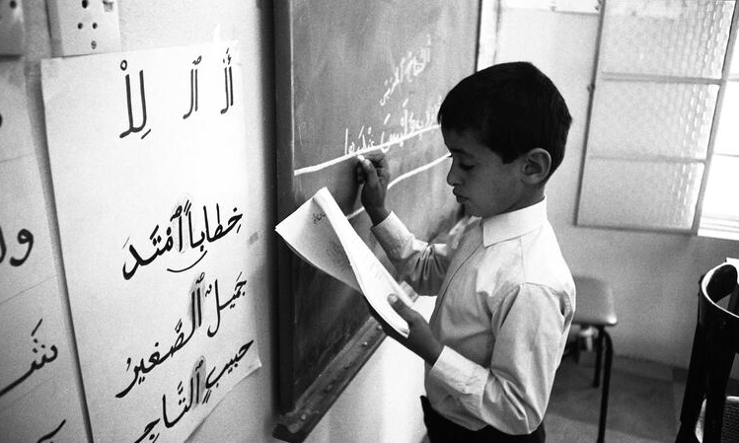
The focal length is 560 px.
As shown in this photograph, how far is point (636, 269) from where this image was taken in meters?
2.46

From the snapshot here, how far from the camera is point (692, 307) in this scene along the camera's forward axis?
2.44 metres

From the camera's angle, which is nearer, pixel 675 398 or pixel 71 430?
pixel 71 430

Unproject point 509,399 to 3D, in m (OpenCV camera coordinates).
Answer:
(0.22, 0.28, 0.87)

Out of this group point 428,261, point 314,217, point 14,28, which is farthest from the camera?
point 428,261

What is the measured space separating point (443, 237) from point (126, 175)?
1.22 m

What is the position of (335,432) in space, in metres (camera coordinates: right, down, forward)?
(-0.07, 0.45, 1.20)

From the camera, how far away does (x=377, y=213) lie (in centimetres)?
108

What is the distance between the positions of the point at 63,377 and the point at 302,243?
34 cm

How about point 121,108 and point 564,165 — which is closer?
point 121,108

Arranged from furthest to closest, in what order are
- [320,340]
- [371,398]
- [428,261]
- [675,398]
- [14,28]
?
[675,398] → [371,398] → [428,261] → [320,340] → [14,28]

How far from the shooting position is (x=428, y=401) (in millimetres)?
1124

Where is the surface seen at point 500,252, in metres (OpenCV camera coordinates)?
(0.22, 0.05, 0.94)

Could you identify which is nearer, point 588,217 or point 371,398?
point 371,398

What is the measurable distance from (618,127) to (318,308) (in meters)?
1.80

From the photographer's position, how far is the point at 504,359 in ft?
2.86

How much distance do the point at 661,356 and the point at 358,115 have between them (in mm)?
2217

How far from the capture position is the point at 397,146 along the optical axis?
1.20 meters

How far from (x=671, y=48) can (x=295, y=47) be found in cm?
193

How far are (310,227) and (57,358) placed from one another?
37 centimetres

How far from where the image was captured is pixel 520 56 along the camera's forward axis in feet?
7.75

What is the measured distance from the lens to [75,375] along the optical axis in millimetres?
515

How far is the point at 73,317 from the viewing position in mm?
499
